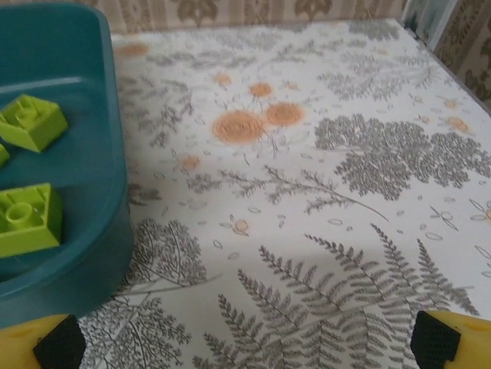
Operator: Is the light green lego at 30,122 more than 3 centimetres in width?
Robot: yes
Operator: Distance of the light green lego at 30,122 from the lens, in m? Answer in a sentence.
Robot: From the lens, the light green lego at 30,122 is about 0.233 metres away.
